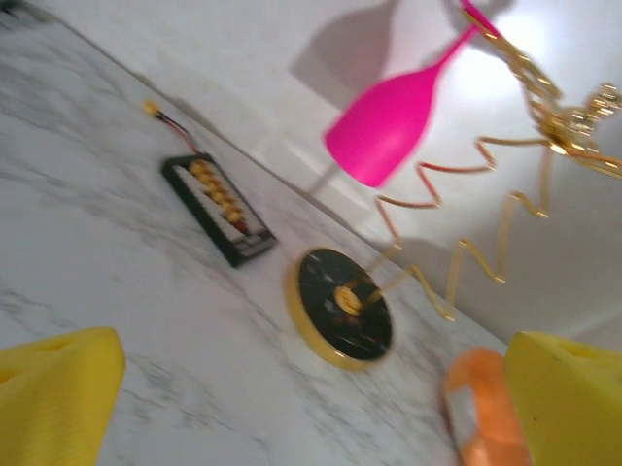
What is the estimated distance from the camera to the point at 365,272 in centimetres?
51.1

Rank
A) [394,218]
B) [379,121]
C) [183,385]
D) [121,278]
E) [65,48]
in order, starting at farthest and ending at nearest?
1. [394,218]
2. [65,48]
3. [379,121]
4. [121,278]
5. [183,385]

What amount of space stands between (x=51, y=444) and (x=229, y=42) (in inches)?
18.59

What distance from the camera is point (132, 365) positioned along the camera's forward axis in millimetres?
279

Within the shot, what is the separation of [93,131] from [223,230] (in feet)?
0.554

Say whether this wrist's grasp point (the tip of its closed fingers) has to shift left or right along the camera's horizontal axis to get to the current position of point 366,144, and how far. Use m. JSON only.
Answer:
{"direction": "right", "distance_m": 0.051}

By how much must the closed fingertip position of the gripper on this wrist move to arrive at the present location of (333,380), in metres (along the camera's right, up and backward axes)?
(0.024, -0.124, -0.296)

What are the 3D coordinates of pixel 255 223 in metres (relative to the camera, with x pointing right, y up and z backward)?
(-0.062, 0.009, -0.435)

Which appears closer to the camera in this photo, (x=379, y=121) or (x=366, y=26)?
(x=379, y=121)

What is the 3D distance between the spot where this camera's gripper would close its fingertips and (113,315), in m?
0.252

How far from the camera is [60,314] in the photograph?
0.269 m

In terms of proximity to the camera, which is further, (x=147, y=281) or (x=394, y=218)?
(x=394, y=218)

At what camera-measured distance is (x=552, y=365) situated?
0.260ft

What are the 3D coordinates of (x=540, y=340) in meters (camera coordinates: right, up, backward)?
(0.052, -0.025, -0.085)

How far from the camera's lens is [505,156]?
497 millimetres

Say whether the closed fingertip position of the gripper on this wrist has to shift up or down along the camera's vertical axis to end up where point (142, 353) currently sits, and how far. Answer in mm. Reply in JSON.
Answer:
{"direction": "down", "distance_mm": 64}

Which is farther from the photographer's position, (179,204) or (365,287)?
(365,287)

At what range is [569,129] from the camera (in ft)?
0.951

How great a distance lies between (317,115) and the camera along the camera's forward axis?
49.8cm

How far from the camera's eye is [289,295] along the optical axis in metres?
0.415

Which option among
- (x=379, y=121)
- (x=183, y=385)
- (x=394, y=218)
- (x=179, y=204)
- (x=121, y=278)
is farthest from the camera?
(x=394, y=218)

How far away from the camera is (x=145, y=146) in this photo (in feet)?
1.399

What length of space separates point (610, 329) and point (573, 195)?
0.179 meters

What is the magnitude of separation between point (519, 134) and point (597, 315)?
392 millimetres

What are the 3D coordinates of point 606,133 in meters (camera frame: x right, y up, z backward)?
(0.364, 0.120, -0.461)

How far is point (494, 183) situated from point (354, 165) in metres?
0.269

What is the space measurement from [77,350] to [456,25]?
1.528ft
